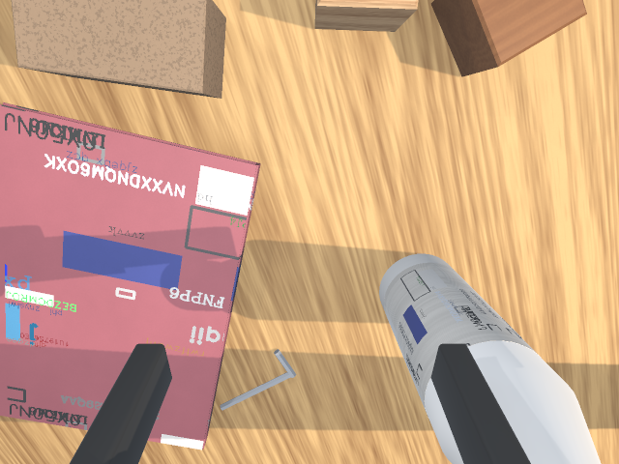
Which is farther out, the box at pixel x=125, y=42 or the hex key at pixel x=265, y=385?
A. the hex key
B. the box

A

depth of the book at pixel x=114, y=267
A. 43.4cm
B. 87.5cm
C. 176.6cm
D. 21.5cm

D

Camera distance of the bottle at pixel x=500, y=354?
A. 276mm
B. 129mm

B

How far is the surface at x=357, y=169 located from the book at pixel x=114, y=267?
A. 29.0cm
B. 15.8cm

B

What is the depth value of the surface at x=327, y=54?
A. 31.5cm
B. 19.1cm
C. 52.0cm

B

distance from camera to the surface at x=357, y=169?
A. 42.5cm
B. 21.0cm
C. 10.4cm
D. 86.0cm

B

